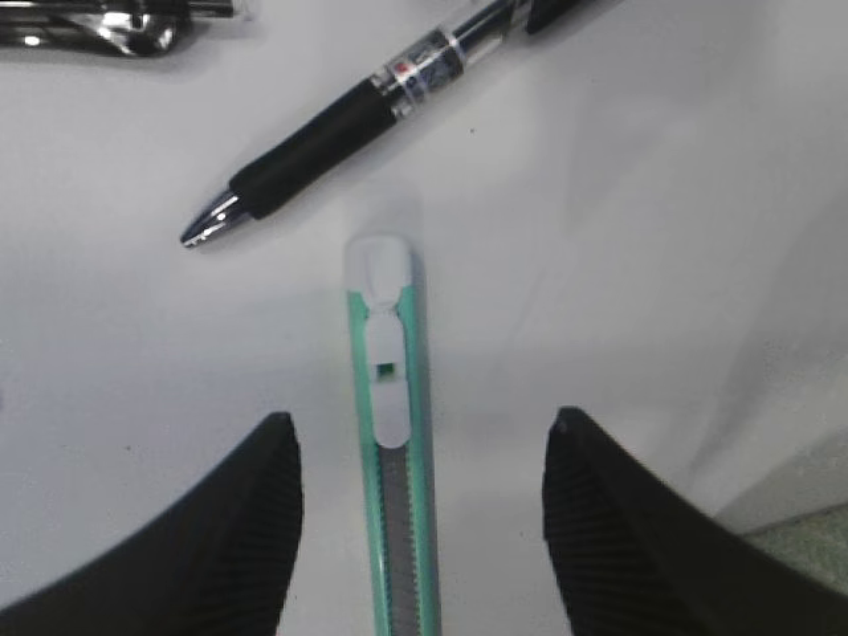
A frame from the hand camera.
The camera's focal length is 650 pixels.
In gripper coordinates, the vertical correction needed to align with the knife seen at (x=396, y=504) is 42 mm down.
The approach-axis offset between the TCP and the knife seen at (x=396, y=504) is 27 mm.
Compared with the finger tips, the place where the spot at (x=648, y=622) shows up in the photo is lower.
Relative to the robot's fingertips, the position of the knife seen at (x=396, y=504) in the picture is lower.
